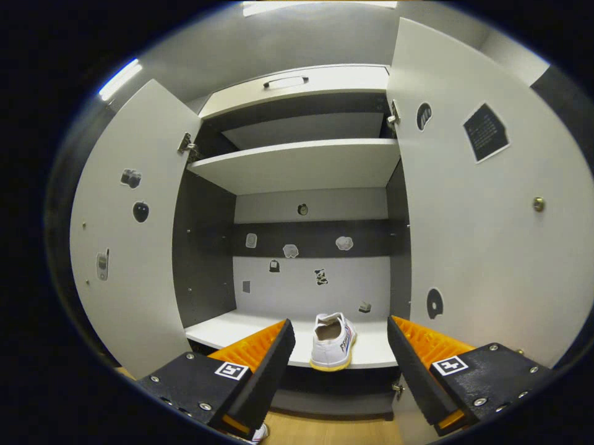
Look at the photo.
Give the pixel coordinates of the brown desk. not in frame
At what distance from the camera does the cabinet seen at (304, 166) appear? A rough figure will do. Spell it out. forty-three centimetres
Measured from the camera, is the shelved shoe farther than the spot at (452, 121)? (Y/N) Y
